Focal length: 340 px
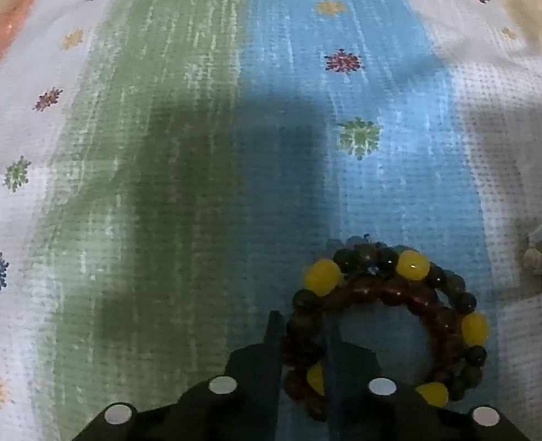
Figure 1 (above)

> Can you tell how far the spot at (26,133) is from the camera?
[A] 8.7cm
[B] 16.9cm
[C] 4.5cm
B
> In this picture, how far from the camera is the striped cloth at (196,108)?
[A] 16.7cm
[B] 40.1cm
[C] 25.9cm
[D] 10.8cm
A
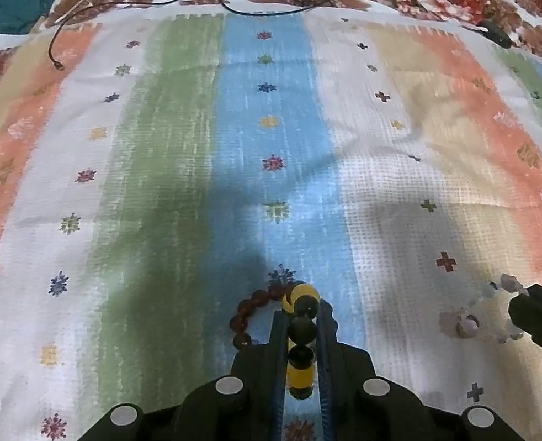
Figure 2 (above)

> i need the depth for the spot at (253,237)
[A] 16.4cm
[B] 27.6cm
B
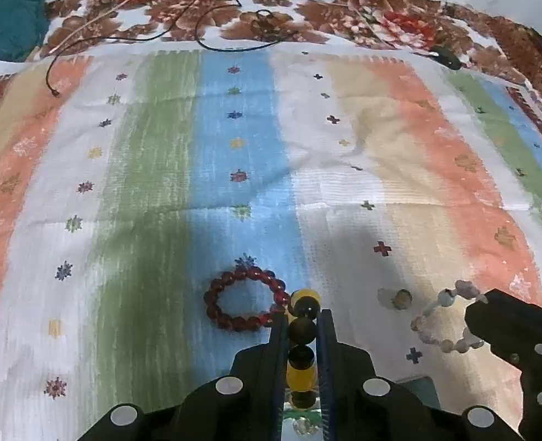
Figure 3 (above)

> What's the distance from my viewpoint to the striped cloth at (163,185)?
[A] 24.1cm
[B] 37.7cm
B
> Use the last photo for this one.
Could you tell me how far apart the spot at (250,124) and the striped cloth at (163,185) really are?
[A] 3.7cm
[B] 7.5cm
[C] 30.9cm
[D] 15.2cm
D
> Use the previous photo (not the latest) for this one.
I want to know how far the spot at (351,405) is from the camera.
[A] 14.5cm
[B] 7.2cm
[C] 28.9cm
B
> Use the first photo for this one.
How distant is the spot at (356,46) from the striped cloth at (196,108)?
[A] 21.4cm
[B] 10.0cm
B
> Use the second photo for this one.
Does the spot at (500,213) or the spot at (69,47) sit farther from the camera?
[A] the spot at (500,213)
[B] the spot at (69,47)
B
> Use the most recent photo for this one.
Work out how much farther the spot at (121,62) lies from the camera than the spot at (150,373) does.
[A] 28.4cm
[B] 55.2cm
A
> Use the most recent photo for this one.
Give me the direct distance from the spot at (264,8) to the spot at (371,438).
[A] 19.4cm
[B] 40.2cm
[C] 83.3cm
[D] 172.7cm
C
